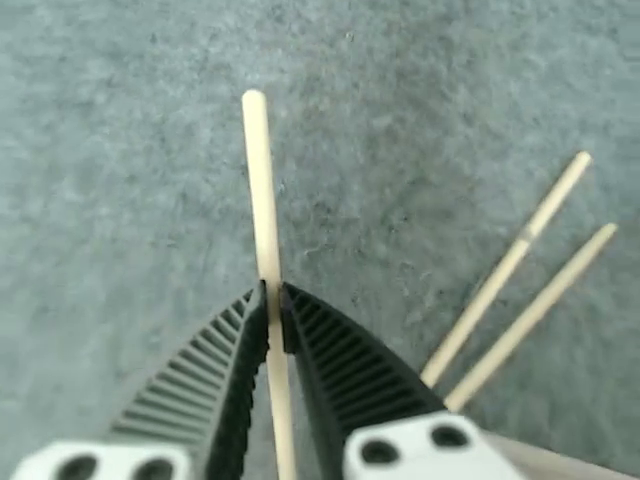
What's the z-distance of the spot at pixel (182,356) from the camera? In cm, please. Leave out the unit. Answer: 9.6
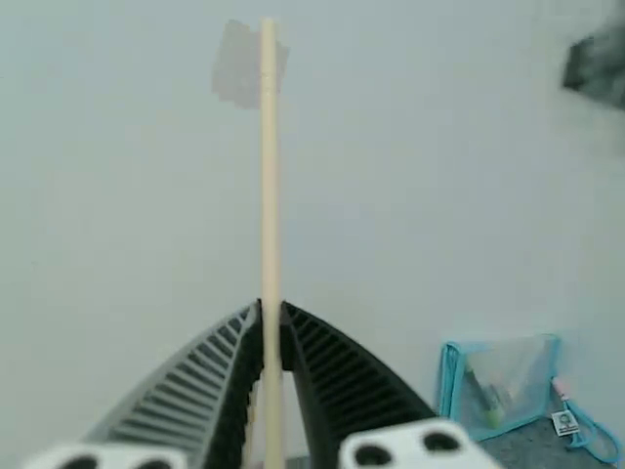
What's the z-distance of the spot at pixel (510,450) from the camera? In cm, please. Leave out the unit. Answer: 55.2
